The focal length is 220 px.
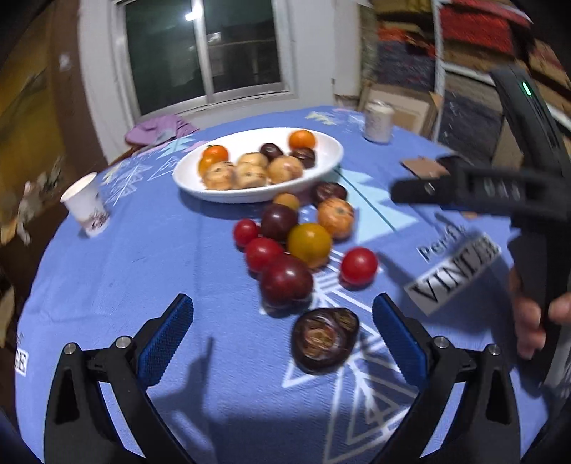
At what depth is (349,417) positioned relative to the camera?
3.58 inches

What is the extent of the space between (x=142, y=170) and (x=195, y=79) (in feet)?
3.79

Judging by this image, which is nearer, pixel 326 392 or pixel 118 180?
pixel 326 392

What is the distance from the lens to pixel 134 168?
0.45 m

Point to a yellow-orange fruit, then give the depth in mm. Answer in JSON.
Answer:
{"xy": [309, 242], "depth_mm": 170}

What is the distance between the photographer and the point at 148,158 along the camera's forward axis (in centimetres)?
47.8

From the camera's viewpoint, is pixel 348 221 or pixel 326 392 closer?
pixel 326 392

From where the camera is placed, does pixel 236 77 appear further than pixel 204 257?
Yes

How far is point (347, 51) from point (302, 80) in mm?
428

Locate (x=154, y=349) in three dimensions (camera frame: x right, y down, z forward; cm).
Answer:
(-4.9, 4.4, 6.5)

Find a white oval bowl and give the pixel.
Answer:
[332, 162]

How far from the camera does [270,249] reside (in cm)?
17.6

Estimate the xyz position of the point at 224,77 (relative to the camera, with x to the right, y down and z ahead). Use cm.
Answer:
(-39.2, -106.9, 117.2)

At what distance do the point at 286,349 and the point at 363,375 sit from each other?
5.6 centimetres

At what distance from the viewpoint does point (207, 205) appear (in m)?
0.28

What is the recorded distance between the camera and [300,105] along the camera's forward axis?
53.52 inches

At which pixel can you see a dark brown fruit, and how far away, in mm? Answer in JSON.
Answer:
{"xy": [324, 340], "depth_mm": 121}

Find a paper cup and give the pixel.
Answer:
(86, 205)

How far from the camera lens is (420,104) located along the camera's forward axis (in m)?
0.92

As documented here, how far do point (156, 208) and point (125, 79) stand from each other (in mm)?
1427

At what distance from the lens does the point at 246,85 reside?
126.4 cm
